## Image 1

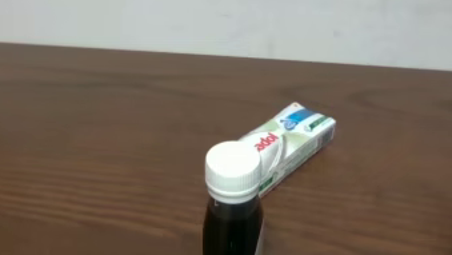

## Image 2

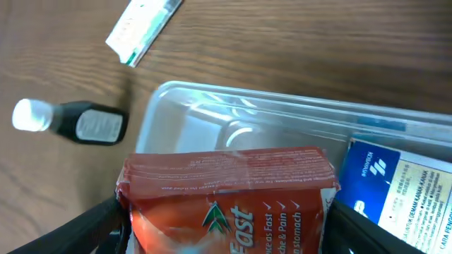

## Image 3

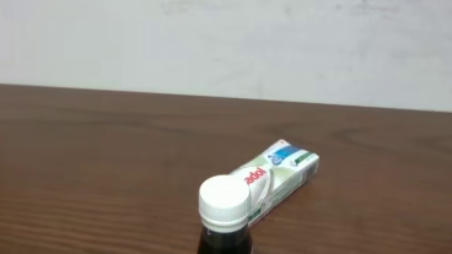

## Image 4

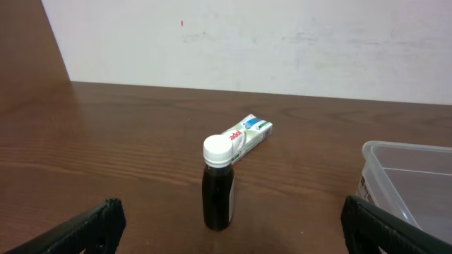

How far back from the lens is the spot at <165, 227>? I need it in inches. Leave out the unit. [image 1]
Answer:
13.4
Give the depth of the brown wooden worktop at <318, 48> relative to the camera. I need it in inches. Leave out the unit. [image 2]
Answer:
8.3
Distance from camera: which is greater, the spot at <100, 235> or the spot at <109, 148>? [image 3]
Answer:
spot at <109, 148>
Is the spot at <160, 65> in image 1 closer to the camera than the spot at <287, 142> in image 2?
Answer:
No.
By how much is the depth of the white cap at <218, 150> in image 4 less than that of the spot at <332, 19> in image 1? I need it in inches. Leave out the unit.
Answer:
13.6
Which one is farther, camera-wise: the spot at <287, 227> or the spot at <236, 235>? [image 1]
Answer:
spot at <287, 227>
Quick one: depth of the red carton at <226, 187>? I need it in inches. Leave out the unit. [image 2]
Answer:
3.1
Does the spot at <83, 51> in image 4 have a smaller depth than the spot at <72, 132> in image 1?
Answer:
No.
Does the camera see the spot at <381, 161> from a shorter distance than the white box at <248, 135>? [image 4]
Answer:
Yes.
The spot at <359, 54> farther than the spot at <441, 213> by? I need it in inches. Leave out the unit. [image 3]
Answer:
7.6
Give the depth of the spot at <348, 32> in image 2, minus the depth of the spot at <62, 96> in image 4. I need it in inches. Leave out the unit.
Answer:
-14.8
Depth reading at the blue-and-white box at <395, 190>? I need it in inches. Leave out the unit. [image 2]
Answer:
5.7
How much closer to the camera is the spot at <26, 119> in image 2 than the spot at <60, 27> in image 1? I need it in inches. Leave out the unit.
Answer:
17.2
